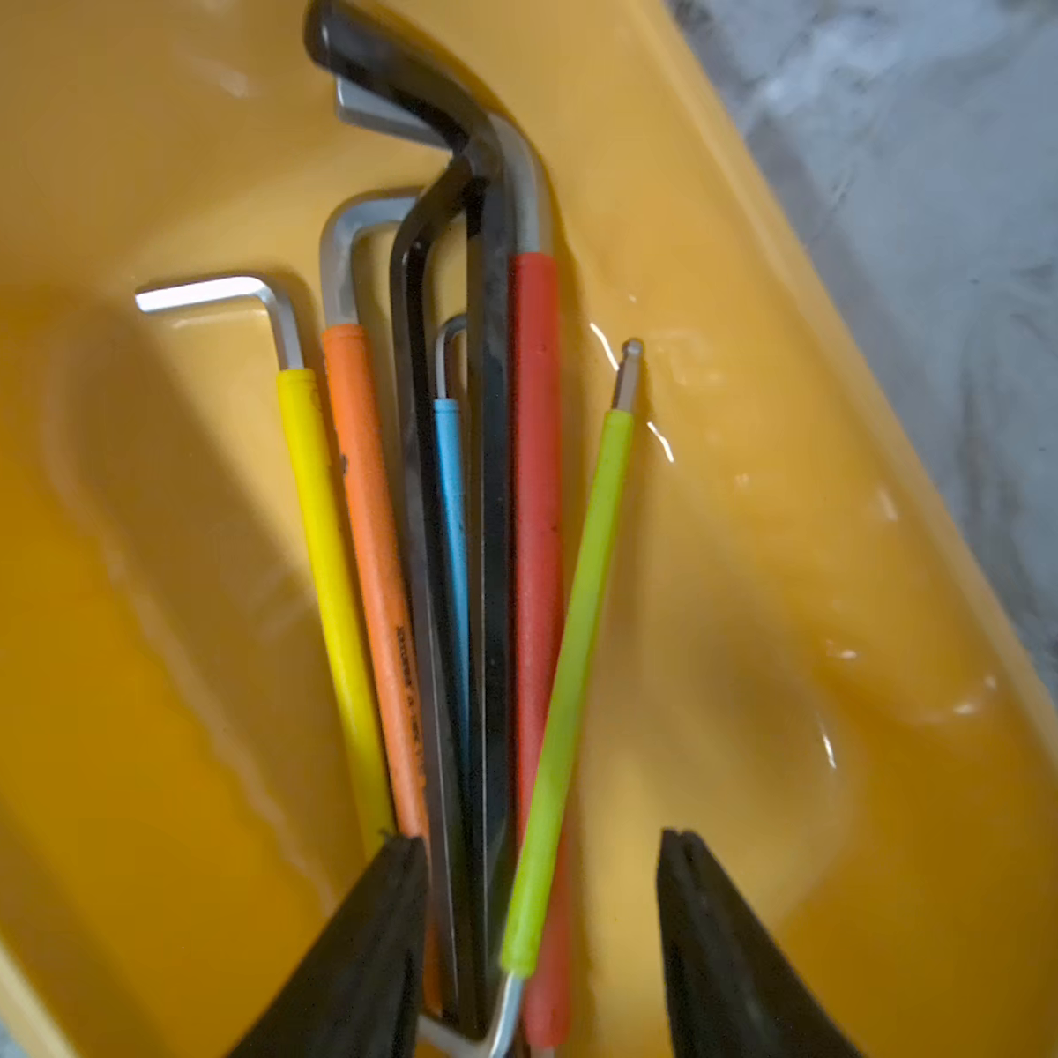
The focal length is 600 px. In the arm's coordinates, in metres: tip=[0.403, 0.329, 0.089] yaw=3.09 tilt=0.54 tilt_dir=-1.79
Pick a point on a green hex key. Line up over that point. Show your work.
Green hex key: pixel (574, 661)
Going straight down, the gripper lands at: (530, 776)
Gap right in the picture: about 0.011 m
Gap up in the picture: about 0.025 m
Picture right, in the arm's axes = (cos(yaw), sin(yaw)) = (cos(3.09), sin(3.09)) = (-0.999, 0.052)
Picture up, in the arm's axes = (-sin(yaw), cos(yaw)) = (-0.052, -0.999)
Move = gap right * picture right + gap up * picture up = 0.011 * (-0.999, 0.052) + 0.025 * (-0.052, -0.999) = (-0.012, -0.024) m
Goal = tip + move = (0.403, 0.329) + (-0.012, -0.024) = (0.391, 0.305) m
Length of the move = sqrt((-0.012)^2 + (-0.024)^2) = 0.027 m
Lined up before moving (within 0.02 m)? 0.027 >= 0.02, so no
